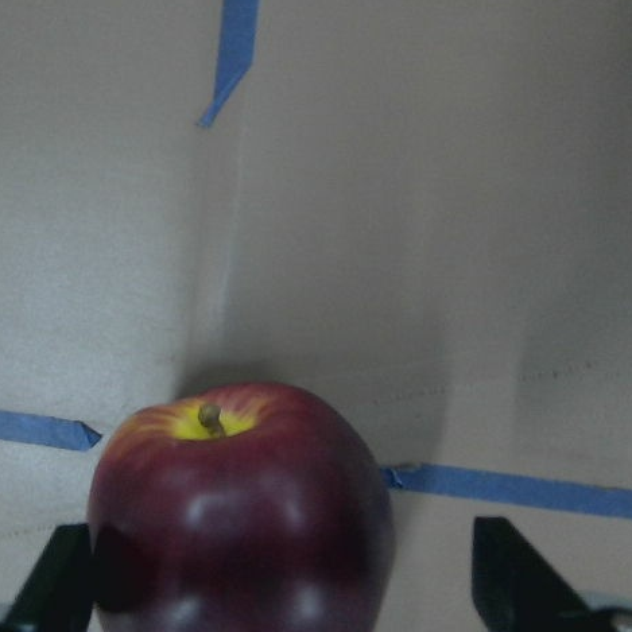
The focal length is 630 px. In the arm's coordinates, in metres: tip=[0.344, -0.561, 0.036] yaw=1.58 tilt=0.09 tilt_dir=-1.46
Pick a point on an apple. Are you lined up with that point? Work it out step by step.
Apple: pixel (239, 504)
Going straight down, the gripper lands at: (277, 534)
Gap right in the image: about -0.008 m
Gap up in the image: about 0.018 m
Image right, in the arm's axes = (cos(yaw), sin(yaw)) = (cos(1.58), sin(1.58)) = (-0.009, 1.000)
Image up, in the arm's axes = (-sin(yaw), cos(yaw)) = (-1.000, -0.009)
Move = gap right * image right + gap up * image up = -0.008 * (-0.009, 1.000) + 0.018 * (-1.000, -0.009) = (-0.018, -0.008) m
New position = tip + move = (0.344, -0.561) + (-0.018, -0.008) = (0.326, -0.569) m
Distance to move = sqrt((-0.018)^2 + (-0.008)^2) = 0.01970 m
Lined up (within 0.02 m)? 0.01970 < 0.02, so yes
